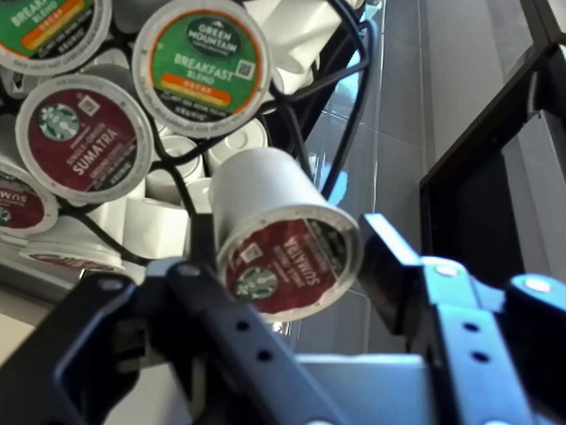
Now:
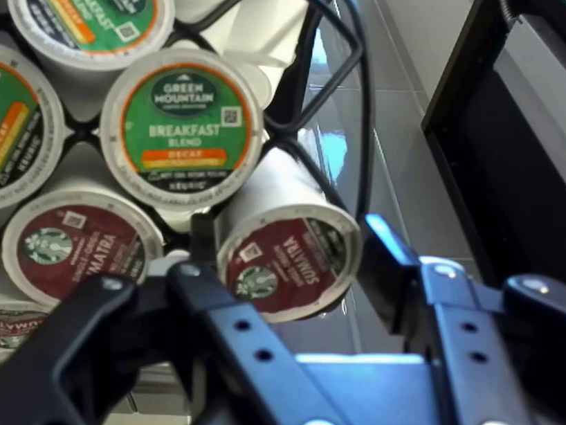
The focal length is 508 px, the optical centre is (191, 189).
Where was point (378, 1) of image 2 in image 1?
[422, 55]
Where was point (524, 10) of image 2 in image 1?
[546, 107]
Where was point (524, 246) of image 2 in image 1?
hidden
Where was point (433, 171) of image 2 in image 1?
[415, 227]
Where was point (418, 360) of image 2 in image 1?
on the gripper
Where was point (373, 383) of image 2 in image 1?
on the gripper
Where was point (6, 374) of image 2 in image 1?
on the gripper
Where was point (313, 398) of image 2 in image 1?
on the gripper
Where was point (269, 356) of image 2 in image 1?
on the gripper
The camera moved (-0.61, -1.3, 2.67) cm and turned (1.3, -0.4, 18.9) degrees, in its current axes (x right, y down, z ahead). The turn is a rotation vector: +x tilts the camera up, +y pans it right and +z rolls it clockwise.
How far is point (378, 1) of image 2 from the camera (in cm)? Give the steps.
Same point in image 1: (422, 55)
Lens distortion: small
Without the rotation = (422, 55) rotated by (-1.3, 0.4, -18.9) degrees = (371, -1)
Disparity in x = 371 − 378 = -7 px, too small to triangulate
Estimated depth ≈ 107.7 cm
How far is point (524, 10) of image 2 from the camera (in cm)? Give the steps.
Same point in image 1: (546, 107)
Lens distortion: small
Without the rotation = (546, 107) rotated by (-1.3, 0.4, -18.9) degrees = (505, 7)
Disparity in x = 505 − 524 = -19 px
Pixels from centre = 505 − 191 = 314 px
Depth = (focal length × move right − pixels from centre × move ahead) / disparity = (508 × (-0.61) − 314 × 2.67) / (-19) = (-309.88 − 838.38) / (-19) = -1148.26 / (-19) = 60.4 cm
